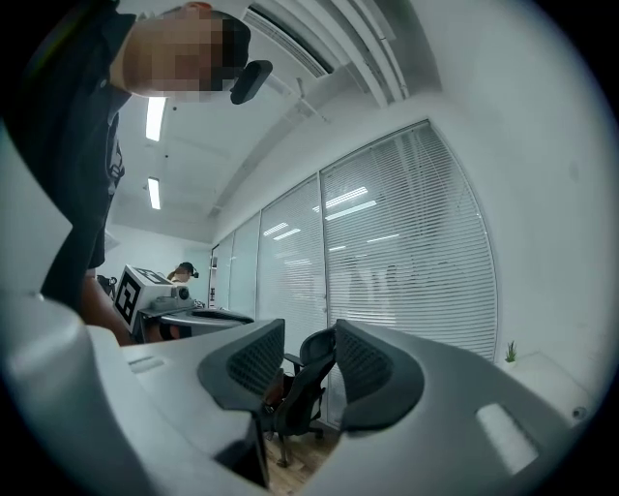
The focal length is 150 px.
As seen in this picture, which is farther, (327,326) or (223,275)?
(223,275)

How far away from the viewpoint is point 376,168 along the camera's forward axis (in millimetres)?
1021

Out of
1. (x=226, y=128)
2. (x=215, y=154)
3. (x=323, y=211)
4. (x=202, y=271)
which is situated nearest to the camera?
(x=323, y=211)

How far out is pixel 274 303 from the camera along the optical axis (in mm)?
1536

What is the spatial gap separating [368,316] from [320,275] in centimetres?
48.4

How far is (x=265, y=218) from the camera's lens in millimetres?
2008

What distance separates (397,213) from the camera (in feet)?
2.860

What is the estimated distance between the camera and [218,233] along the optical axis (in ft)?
12.560

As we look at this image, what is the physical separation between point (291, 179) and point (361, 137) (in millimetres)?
928

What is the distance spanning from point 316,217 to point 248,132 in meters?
1.859

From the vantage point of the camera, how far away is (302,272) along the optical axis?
1.329m

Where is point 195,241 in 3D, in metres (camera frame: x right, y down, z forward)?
(-3.447, -0.129, 3.793)

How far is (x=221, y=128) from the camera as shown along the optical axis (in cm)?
165.4

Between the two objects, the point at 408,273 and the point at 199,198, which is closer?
the point at 408,273

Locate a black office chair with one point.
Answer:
[300, 387]

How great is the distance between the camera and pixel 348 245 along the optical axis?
42.45 inches

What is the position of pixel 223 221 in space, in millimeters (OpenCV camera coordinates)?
(-2278, -655, 3551)

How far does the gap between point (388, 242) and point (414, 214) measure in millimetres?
248
